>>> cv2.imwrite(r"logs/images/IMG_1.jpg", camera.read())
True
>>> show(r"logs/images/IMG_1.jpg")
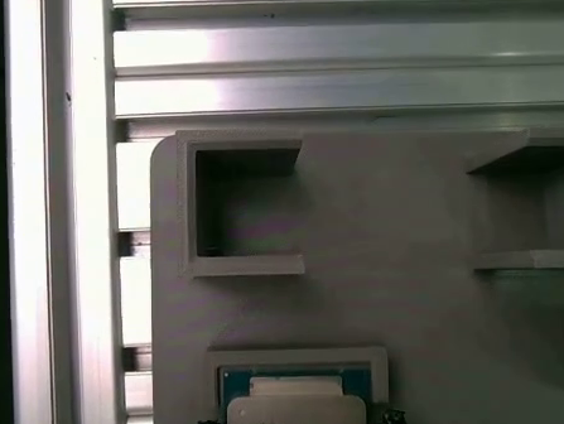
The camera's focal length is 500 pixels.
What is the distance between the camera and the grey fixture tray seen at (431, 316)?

about 6.7 inches

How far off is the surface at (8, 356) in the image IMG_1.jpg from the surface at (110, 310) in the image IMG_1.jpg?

about 37.8 inches

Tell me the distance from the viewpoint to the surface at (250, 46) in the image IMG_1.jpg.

about 7.2 inches

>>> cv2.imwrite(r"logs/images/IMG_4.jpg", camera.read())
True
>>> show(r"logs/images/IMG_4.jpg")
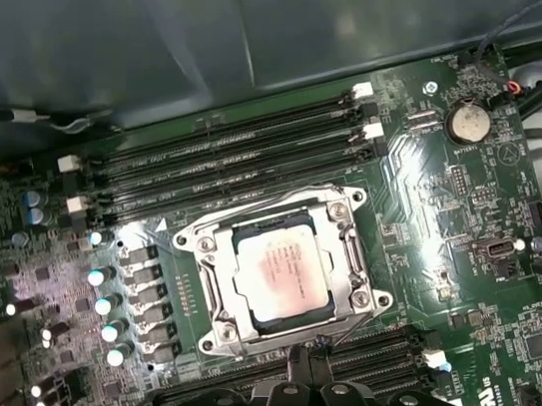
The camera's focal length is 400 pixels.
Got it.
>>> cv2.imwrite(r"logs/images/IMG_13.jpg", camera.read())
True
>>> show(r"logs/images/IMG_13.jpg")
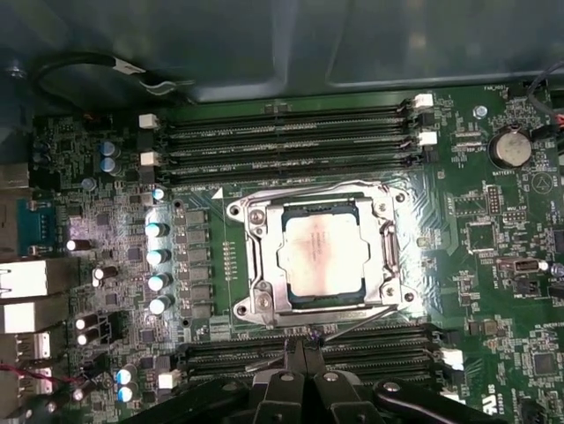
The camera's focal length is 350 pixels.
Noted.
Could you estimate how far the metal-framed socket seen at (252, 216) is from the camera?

about 7.6 inches

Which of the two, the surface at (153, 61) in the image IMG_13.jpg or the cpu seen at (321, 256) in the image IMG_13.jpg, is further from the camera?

the cpu seen at (321, 256) in the image IMG_13.jpg

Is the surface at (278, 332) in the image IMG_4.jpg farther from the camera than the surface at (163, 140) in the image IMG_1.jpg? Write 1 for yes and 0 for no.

1

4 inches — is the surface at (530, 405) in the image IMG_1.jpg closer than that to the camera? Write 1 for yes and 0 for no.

0

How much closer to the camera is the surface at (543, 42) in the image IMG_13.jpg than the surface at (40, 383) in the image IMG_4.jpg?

1.3 inches

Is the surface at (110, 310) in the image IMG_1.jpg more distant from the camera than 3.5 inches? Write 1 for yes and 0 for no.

1

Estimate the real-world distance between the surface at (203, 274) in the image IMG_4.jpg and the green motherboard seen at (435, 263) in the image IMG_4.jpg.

about 4.8 inches

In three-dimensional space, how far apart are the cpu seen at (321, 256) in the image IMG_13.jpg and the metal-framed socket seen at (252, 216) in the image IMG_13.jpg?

about 1.7 inches

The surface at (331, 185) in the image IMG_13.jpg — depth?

about 7.8 inches

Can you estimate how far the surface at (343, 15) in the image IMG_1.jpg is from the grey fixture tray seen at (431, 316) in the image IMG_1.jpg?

about 4.4 inches

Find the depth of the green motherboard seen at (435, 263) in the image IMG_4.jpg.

about 8.1 inches

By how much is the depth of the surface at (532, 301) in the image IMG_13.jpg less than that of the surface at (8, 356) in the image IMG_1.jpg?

29.8 inches

